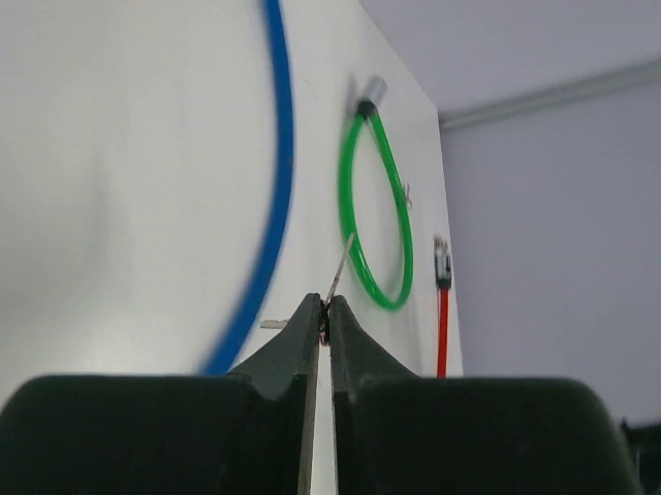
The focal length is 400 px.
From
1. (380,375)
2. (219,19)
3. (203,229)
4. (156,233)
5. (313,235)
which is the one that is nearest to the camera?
(380,375)

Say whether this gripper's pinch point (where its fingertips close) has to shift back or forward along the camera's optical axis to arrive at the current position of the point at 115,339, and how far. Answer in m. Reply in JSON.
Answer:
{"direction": "forward", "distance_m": 0.034}

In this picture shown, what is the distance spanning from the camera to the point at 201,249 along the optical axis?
235mm

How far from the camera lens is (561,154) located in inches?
30.22

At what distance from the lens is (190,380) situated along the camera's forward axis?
3.5cm

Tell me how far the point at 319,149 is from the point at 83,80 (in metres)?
0.21

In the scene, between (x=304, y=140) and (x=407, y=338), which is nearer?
(x=304, y=140)

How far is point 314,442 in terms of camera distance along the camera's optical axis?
0.31 meters

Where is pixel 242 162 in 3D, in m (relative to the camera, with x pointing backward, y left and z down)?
(-0.274, 0.062, -0.062)

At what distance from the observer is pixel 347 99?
437 mm

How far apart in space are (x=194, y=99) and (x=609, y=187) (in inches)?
30.15

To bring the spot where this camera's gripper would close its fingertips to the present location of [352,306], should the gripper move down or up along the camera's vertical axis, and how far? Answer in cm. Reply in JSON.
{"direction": "down", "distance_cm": 3.4}

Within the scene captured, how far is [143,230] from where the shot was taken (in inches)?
7.96

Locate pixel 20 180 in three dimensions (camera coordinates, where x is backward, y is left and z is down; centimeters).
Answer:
(-15.7, 12.4, -2.9)

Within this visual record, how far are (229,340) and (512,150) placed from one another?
75.9 centimetres

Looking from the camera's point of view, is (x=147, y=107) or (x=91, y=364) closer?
(x=91, y=364)

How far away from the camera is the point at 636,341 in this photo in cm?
69.9

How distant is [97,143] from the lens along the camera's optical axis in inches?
7.32

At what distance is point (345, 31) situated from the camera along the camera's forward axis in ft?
1.49

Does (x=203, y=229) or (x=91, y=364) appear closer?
(x=91, y=364)

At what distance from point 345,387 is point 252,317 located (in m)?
0.19

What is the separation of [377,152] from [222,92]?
26.8 cm

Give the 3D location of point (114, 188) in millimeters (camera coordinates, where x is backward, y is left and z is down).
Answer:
(-191, 105, -31)

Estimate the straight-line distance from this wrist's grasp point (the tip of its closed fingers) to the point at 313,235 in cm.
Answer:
19.8

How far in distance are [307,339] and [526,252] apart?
0.79m

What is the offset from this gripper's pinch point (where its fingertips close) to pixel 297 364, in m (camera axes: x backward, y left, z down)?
(0.066, 0.004, 0.005)

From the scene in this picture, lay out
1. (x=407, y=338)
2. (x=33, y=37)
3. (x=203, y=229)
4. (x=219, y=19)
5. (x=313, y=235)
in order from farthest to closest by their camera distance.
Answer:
1. (x=407, y=338)
2. (x=313, y=235)
3. (x=219, y=19)
4. (x=203, y=229)
5. (x=33, y=37)
